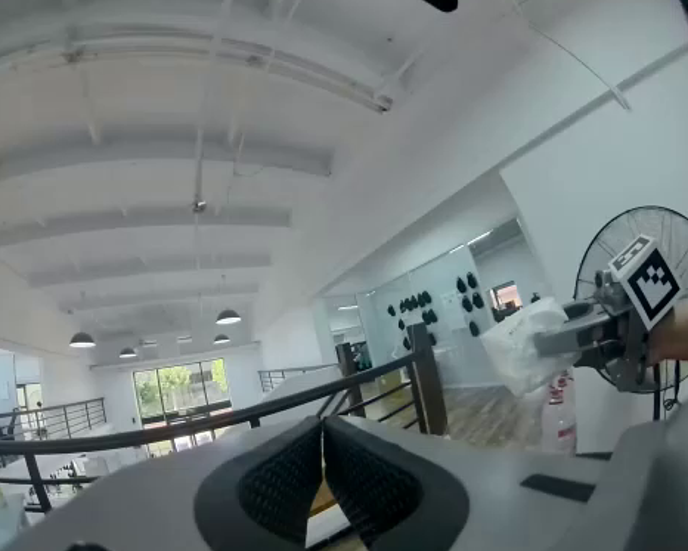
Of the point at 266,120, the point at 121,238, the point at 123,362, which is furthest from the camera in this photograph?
the point at 123,362

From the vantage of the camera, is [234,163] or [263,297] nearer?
[234,163]

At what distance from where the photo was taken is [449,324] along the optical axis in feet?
12.087

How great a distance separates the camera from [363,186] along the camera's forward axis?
2566 millimetres

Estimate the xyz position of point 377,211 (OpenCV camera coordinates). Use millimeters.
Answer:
(362, -689, 2420)

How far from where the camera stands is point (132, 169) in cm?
191.5

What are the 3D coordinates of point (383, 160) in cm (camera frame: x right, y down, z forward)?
(42.9, -123.1, 230.6)

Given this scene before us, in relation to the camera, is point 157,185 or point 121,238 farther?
point 121,238

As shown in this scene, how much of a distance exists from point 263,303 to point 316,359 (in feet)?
7.998

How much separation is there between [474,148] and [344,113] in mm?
1539

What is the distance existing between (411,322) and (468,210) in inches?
105.29

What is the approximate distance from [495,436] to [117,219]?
17.896 ft

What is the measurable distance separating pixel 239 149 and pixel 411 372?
274.2cm

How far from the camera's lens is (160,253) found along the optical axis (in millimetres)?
3578

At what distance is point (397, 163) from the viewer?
2.155m

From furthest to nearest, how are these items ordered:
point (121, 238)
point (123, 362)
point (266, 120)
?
point (123, 362) → point (121, 238) → point (266, 120)

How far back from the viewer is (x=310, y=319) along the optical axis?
4191 millimetres

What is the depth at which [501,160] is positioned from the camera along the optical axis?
4.597ft

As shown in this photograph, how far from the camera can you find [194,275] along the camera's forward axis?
4.499 m

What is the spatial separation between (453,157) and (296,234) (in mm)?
2913

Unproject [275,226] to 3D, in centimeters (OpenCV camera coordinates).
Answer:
(-124.3, -92.1, 398.3)

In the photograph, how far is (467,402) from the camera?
2704mm
